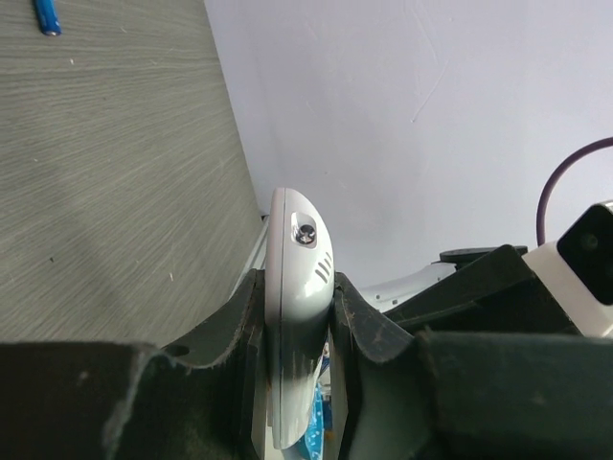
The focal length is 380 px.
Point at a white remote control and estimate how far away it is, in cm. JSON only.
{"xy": [292, 278], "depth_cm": 9.3}
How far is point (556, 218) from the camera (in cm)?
72.0
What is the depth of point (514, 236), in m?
0.740
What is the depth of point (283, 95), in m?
0.648
